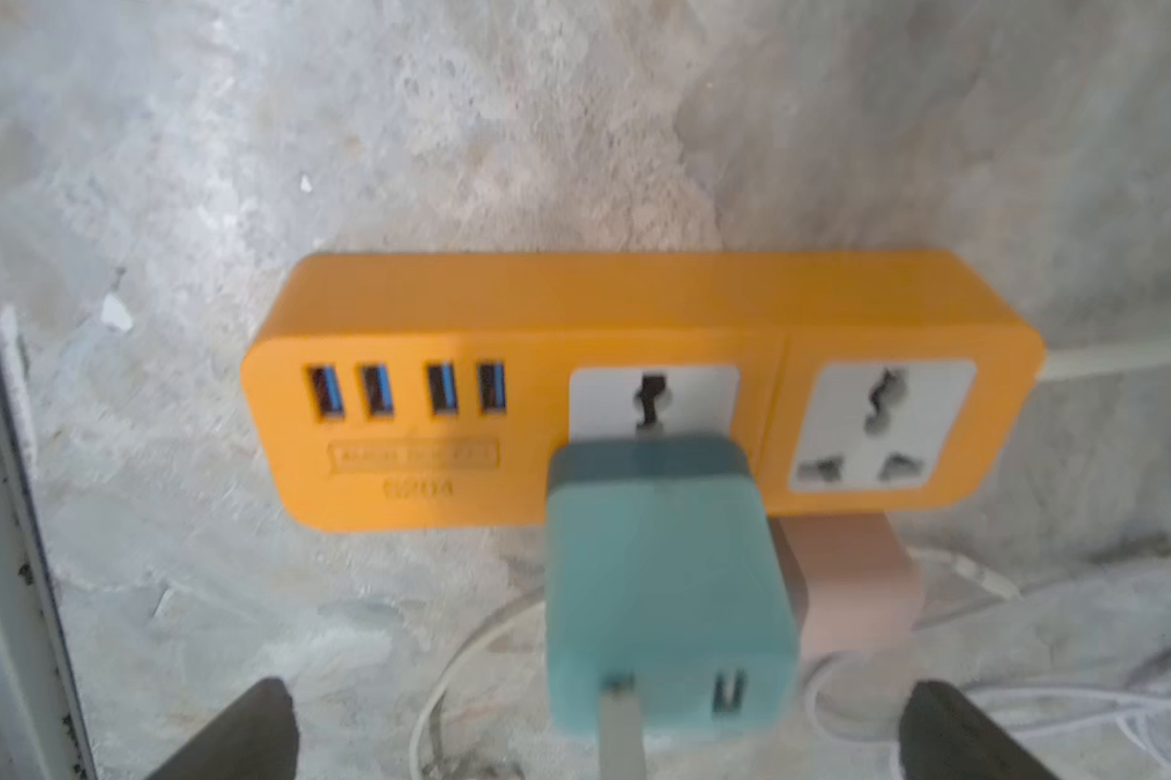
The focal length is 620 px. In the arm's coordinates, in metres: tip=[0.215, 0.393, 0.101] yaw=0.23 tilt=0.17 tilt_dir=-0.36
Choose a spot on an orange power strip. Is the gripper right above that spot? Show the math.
Orange power strip: at (639, 389)
Spot straight below the gripper: (600, 708)
Error right in the picture ≈ 0.014 m
Error up in the picture ≈ 0.020 m
Picture right, in the arm's axes = (cos(yaw), sin(yaw)) = (cos(0.23), sin(0.23)) = (0.974, 0.228)
Picture up, in the arm's axes = (-sin(yaw), cos(yaw)) = (-0.228, 0.974)
Move = error right · picture right + error up · picture up = 0.014 · (0.974, 0.228) + 0.020 · (-0.228, 0.974) = (0.009, 0.023) m
Target = tip + move = (0.215, 0.393) + (0.009, 0.023) = (0.224, 0.416) m
Distance to move = √(0.009² + 0.023²) = 0.025 m
Lined up (within 0.02 m)? 0.025 ≥ 0.02, so no
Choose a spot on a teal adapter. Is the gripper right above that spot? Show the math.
Teal adapter: at (664, 581)
Spot straight below the gripper: (600, 708)
Error right in the picture ≈ 0.012 m
Error up in the picture ≈ 0.008 m
Picture right, in the arm's axes = (cos(yaw), sin(yaw)) = (cos(0.23), sin(0.23)) = (0.974, 0.228)
Picture up, in the arm's axes = (-sin(yaw), cos(yaw)) = (-0.228, 0.974)
Move = error right · picture right + error up · picture up = 0.012 · (0.974, 0.228) + 0.008 · (-0.228, 0.974) = (0.010, 0.011) m
Target = tip + move = (0.215, 0.393) + (0.010, 0.011) = (0.225, 0.404) m
Distance to move = √(0.010² + 0.011²) = 0.015 m
Lined up (within 0.02 m)? 0.015 < 0.02, so yes
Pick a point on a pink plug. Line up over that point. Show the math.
Pink plug: at (857, 581)
Spot straight below the gripper: (600, 708)
Error right in the picture ≈ 0.064 m
Error up in the picture ≈ -0.024 m, after correcting for the viewing angle (in raw pixels, the point is above the landing spot)
Picture right, in the arm's axes = (cos(yaw), sin(yaw)) = (cos(0.23), sin(0.23)) = (0.974, 0.228)
Picture up, in the arm's axes = (-sin(yaw), cos(yaw)) = (-0.228, 0.974)
Move = error right · picture right + error up · picture up = 0.064 · (0.974, 0.228) + (-0.024) · (-0.228, 0.974) = (0.068, -0.009) m
Target = tip + move = (0.215, 0.393) + (0.068, -0.009) = (0.283, 0.384) m
Distance to move = √(0.068² + (-0.009)²) = 0.069 m
Lined up already (within 0.02 m)? 0.069 ≥ 0.02, so no
